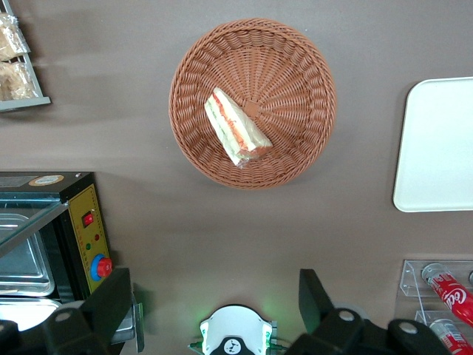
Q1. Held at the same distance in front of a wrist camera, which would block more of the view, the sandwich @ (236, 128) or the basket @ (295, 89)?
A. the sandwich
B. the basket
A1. B

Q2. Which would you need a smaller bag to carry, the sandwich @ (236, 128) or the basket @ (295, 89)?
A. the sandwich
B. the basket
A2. A

